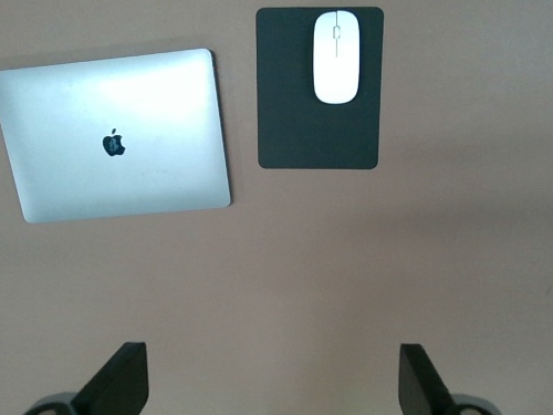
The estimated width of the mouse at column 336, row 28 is 5.8 cm.
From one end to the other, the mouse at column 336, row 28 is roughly 11.2 cm.
